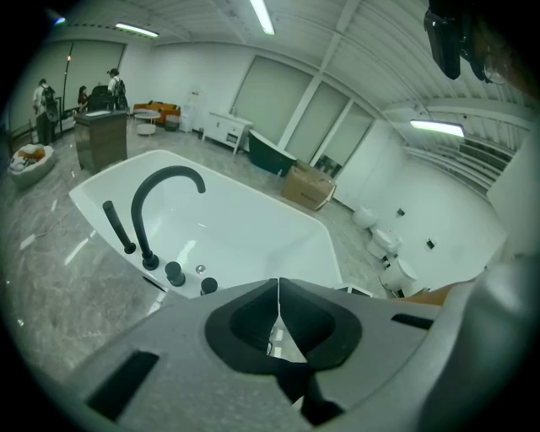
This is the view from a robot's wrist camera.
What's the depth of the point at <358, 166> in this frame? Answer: Roughly 10 feet.
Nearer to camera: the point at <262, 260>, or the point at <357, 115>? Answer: The point at <262, 260>.
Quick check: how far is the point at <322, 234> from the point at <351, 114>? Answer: Roughly 12 feet.
